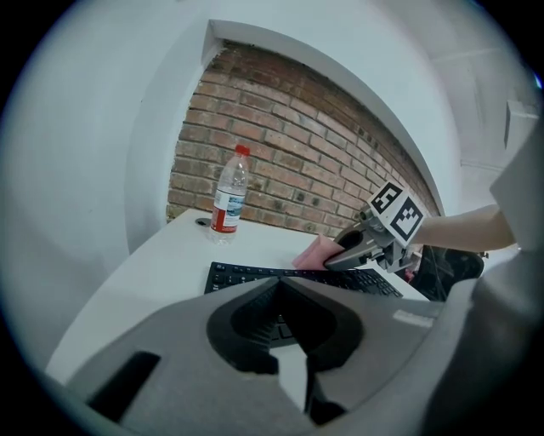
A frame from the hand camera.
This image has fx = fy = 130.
the keyboard at (x=254, y=275) camera distance: 19.1 cm
depth of the cloth at (x=310, y=253): 22.8 cm
depth of the spot at pixel (x=254, y=260): 27.5 cm
depth at the spot at pixel (x=212, y=125): 36.6 cm
